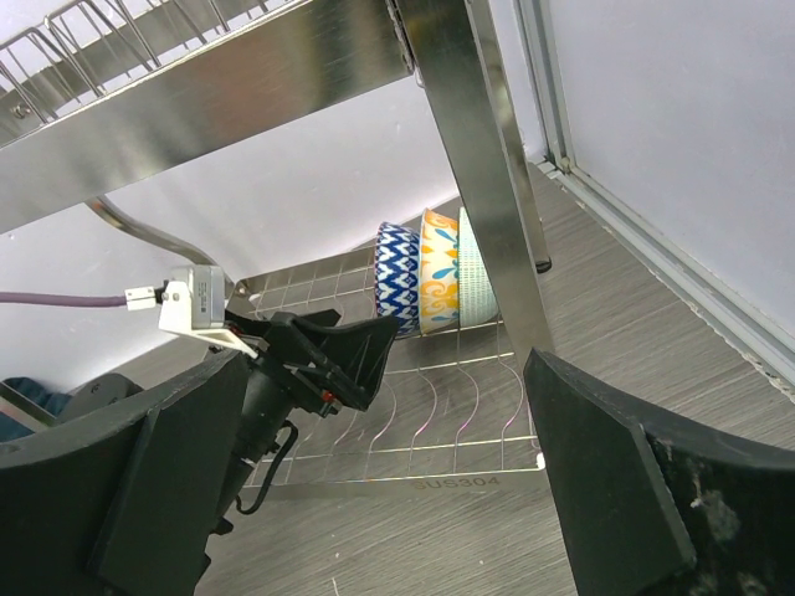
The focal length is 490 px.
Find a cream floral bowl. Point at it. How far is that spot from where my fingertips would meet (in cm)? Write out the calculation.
Where the fingertips would meet: pixel (383, 362), depth ≈ 14.9 cm
Cream floral bowl: pixel (440, 230), depth ≈ 42.5 cm
Forward = object depth − fingertip depth = 42.5 − 14.9 = 27.6 cm
Right of the fingertips ≈ 4.5 cm
Down from the fingertips ≈ -8.2 cm
Total distance = √(forward² + right² + down²) = √(27.6² + 4.5² + (-8.2)²) = 29.1 cm
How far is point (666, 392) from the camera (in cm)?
39.3
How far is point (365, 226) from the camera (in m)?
0.729
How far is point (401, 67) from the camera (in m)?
0.151
